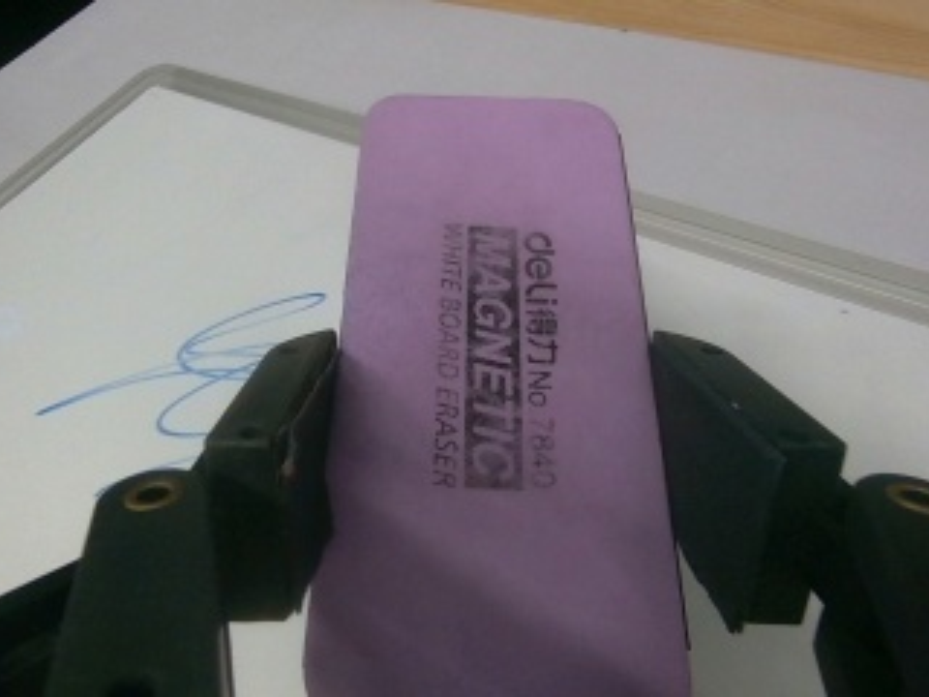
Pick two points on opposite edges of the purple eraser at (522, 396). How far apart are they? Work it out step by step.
Physical size ≈ 4.6 cm
Edges: (338, 396), (651, 396)
Size in pixels = 651 − 338 = 313 px
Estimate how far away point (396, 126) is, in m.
0.123
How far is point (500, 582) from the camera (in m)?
0.081
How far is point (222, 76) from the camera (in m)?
0.361
